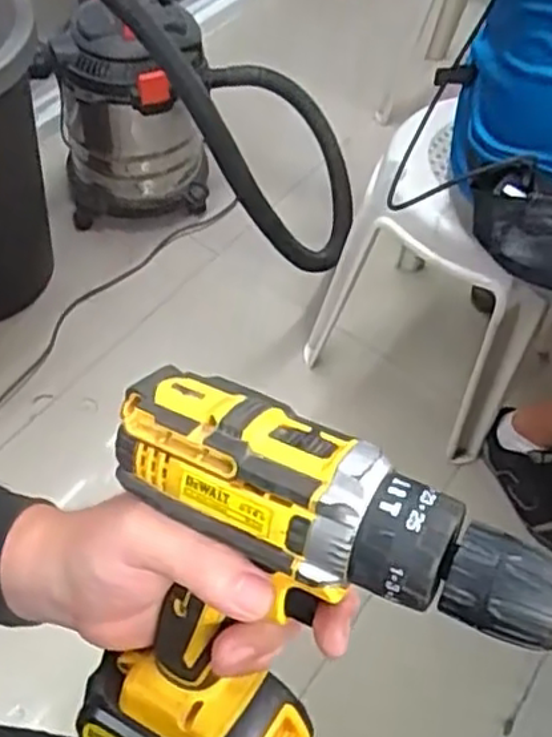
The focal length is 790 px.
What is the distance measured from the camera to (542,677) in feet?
3.651

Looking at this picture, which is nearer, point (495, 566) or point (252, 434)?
point (495, 566)

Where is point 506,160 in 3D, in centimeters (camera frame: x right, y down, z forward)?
(24.4, -22.2, 84.3)

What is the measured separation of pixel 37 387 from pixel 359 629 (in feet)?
2.194

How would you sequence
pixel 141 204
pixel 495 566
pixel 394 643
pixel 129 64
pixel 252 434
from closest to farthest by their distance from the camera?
pixel 495 566 → pixel 252 434 → pixel 394 643 → pixel 129 64 → pixel 141 204

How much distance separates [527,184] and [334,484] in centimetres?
63.7

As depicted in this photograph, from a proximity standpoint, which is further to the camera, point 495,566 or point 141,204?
point 141,204

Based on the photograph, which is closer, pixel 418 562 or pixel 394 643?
pixel 418 562

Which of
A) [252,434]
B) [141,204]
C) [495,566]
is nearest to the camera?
[495,566]

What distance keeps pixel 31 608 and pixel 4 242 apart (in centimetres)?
102.5

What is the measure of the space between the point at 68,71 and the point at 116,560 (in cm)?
121.7

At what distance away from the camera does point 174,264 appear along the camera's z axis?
158.7 cm

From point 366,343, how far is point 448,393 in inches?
6.56

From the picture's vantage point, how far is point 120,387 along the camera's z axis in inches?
54.61

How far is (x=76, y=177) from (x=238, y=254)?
367mm

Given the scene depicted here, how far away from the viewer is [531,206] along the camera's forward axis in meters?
0.830

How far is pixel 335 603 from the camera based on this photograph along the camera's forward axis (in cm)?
32.9

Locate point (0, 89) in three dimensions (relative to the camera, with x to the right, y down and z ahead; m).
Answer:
(-0.398, -0.402, 1.115)

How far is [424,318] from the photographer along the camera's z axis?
4.456 feet

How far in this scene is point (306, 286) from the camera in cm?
144.2

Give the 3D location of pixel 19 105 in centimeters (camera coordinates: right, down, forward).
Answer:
(-39.0, -39.9, 117.5)

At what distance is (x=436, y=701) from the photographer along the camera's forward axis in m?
1.122

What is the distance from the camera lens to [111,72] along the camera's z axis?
1.355 metres
